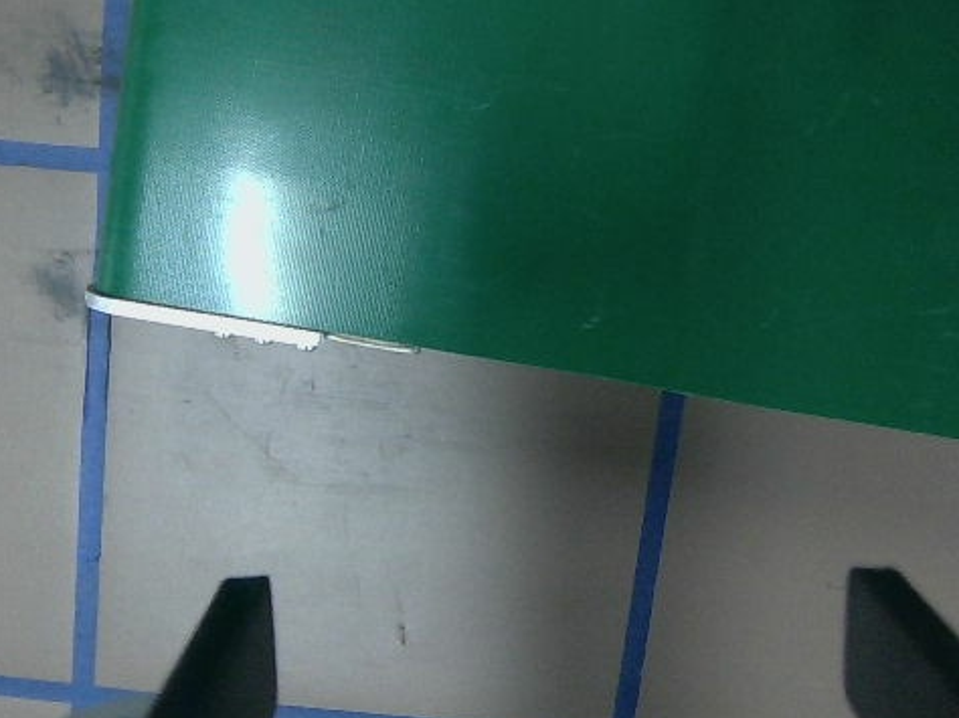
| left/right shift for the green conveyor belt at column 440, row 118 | left: 0.025 m |
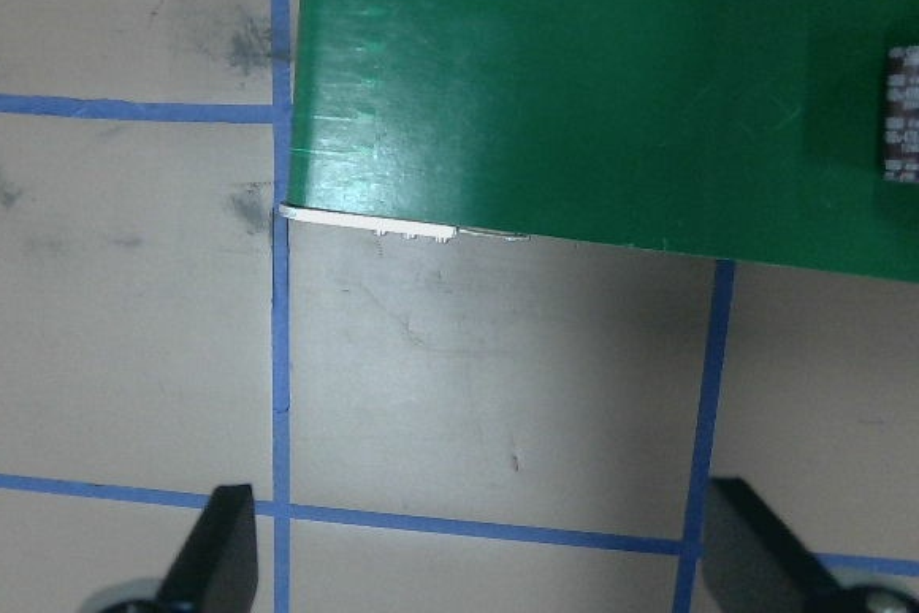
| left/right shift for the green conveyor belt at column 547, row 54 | right: 0.043 m |
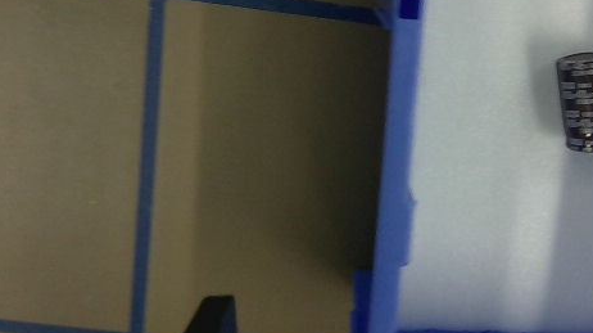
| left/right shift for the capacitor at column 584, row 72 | right: 0.115 m |
